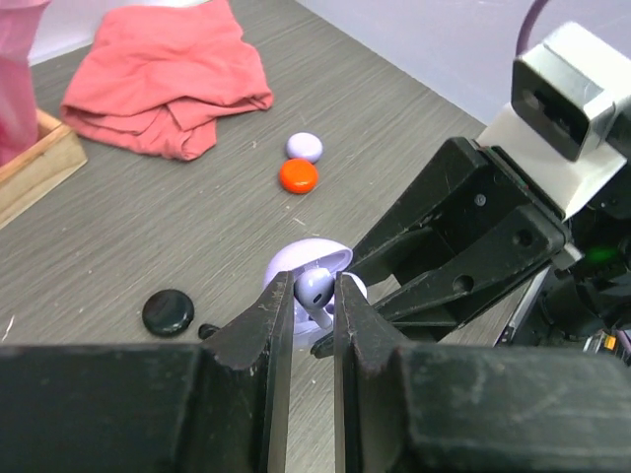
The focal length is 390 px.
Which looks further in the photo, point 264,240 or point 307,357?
point 264,240

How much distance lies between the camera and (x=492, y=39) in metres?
0.593

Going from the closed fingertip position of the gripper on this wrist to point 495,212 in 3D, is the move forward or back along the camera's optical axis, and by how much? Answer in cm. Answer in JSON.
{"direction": "forward", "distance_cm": 3.8}

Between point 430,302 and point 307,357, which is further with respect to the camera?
point 307,357

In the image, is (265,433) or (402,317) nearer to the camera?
(265,433)

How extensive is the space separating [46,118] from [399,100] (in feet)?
1.631

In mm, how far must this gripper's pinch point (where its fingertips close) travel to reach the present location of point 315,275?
9

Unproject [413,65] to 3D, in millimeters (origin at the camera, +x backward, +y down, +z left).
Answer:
(-688, -309, -175)

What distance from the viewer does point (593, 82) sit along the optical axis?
138 mm

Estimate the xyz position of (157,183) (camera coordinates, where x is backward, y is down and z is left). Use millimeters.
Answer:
(-469, -66, 193)

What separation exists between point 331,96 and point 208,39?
0.207m

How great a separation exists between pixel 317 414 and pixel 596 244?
10.71 inches

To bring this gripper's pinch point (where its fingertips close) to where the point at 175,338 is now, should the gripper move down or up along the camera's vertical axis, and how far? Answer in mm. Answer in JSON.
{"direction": "down", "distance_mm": 82}

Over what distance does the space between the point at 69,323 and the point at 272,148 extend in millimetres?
318

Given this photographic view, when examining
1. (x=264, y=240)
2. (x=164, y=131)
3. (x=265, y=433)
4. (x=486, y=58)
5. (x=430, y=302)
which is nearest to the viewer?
(x=265, y=433)

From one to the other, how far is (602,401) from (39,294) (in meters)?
0.458

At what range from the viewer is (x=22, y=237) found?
1.326 feet

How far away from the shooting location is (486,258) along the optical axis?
0.573 ft

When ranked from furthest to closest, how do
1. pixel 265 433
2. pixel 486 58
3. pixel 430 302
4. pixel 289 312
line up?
pixel 486 58 > pixel 430 302 > pixel 289 312 > pixel 265 433

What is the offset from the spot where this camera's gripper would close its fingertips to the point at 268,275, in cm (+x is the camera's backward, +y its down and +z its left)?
(-2.7, 0.0, 1.9)

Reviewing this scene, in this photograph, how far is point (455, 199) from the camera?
19.7 cm

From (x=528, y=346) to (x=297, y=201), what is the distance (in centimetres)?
31.9

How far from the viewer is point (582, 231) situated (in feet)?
0.812

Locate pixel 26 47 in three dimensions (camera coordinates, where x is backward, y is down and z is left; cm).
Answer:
(-30.1, -15.0, 22.7)

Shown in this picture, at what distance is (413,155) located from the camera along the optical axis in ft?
1.888

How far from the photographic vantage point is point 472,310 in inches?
8.01

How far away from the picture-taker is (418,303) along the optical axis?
185mm
